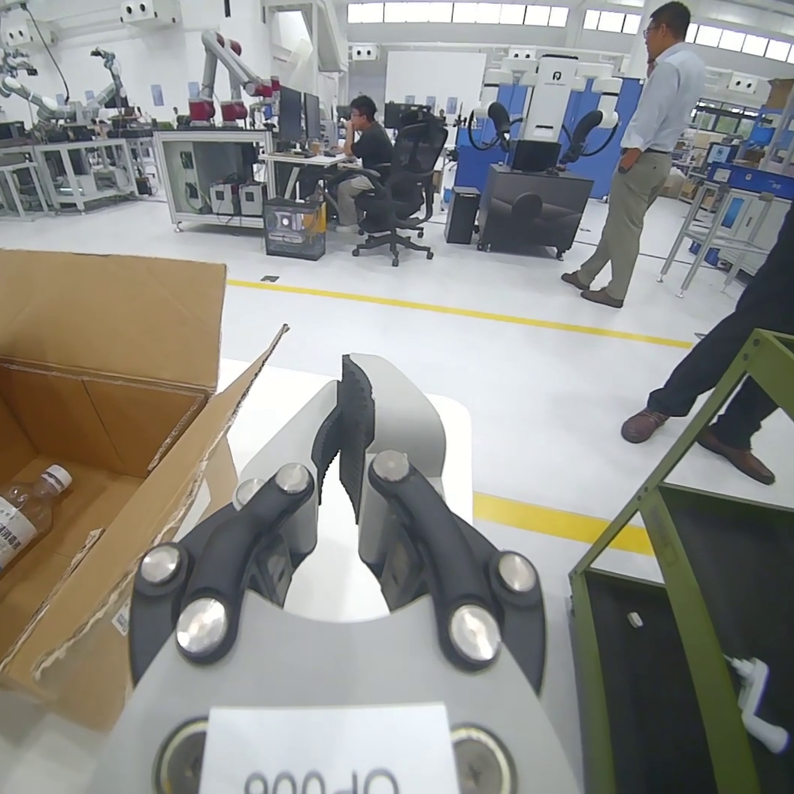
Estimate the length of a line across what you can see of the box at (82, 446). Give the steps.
Physical size ≈ 39.3 cm
Edges: (82, 255), (82, 721)
Apparent size = 721 - 255 = 466 px
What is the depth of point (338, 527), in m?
0.408
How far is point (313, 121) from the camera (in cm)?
291.7
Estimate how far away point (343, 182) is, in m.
3.224
